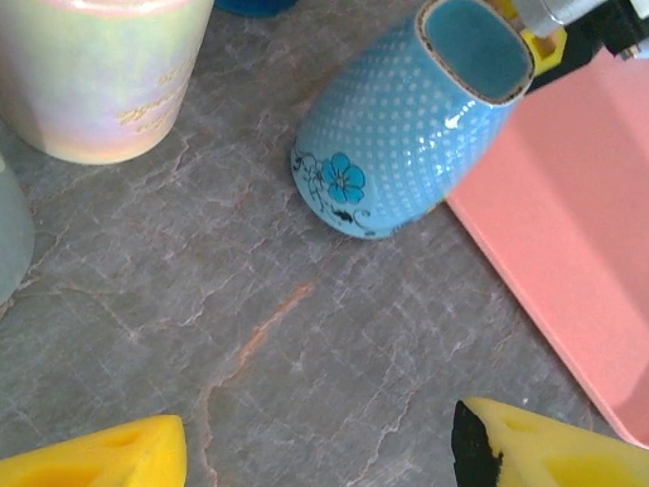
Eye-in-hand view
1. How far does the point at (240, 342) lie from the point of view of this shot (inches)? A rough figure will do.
9
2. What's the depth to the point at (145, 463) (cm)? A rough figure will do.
7
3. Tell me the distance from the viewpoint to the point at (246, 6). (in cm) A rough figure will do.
27
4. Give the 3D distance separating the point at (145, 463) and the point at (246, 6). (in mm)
262
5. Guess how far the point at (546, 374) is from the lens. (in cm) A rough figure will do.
31
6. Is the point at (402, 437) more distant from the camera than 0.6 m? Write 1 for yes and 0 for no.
0
